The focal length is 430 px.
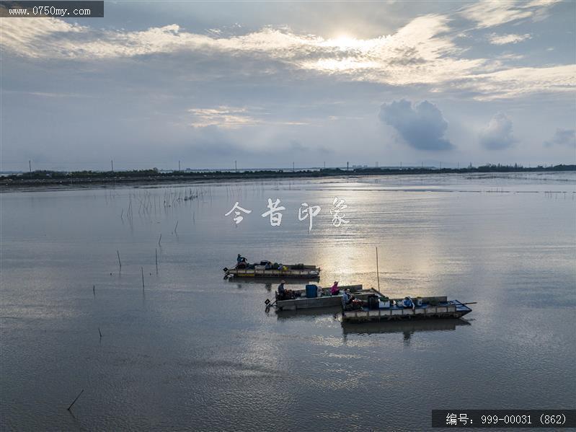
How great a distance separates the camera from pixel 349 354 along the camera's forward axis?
580 inches

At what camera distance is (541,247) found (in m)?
29.2

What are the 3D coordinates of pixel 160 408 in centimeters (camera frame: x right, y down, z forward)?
(-353, 533, 1187)

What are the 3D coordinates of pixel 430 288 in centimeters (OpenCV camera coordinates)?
(691, 355, 2087)

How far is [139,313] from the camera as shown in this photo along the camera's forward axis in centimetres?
1874

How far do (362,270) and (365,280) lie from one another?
1964 millimetres

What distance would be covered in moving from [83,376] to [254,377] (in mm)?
5428

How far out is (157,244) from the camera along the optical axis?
33.5 metres

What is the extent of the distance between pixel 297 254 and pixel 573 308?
52.5 ft

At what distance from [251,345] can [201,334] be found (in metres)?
2.23

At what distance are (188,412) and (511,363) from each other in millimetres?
10067

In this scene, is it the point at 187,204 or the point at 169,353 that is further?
the point at 187,204

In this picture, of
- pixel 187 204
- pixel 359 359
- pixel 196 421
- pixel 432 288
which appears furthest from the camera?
pixel 187 204

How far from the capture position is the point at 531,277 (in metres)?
22.5

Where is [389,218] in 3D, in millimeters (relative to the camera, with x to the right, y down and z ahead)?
(10592, 243, 44709)

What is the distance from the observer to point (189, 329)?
1688cm

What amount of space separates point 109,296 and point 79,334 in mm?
4578

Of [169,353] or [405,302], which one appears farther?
[405,302]

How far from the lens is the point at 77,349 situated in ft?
50.4

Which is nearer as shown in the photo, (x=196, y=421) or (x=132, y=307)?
(x=196, y=421)

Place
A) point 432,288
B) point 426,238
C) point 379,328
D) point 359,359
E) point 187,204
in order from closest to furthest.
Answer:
point 359,359 < point 379,328 < point 432,288 < point 426,238 < point 187,204

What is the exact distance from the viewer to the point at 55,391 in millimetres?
12762

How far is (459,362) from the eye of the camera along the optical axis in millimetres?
14024
